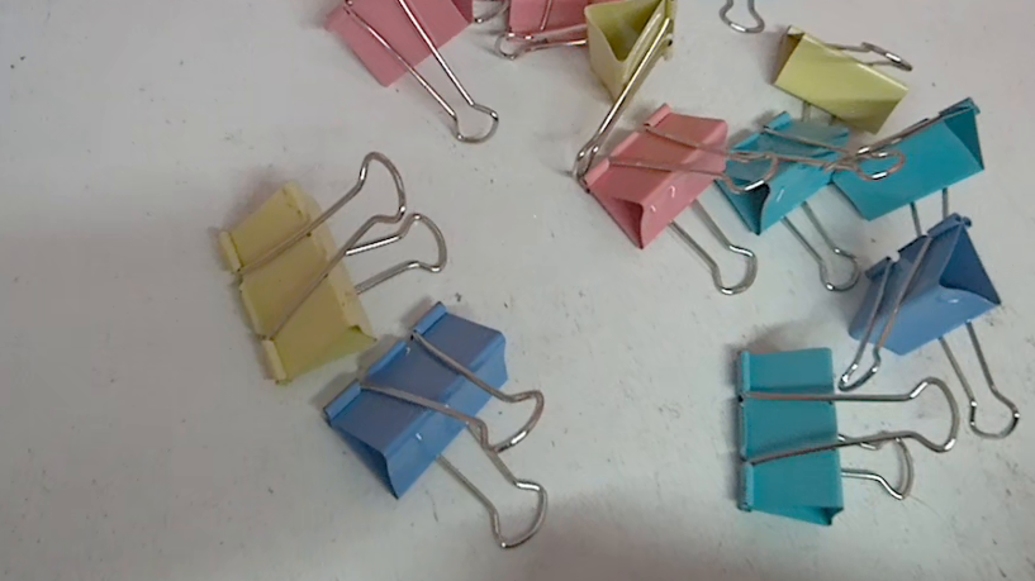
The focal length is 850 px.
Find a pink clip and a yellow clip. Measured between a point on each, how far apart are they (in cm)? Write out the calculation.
Pink clip: pixel (661, 166), depth ≈ 31.7 cm
Yellow clip: pixel (821, 71), depth ≈ 36.8 cm
Offset across the image ≈ 8.8 cm
Depth offset = 36.8 − 31.7 = 5.1 cm
Total distance = √(offset across the image² + depth offset²) = √(8.8² + 5.1²) = 10.2 cm
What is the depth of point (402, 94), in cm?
32.7
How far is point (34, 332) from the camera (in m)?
0.25
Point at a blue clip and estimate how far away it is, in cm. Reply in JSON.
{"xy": [931, 155], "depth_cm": 32.2}
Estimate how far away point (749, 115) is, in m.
0.37
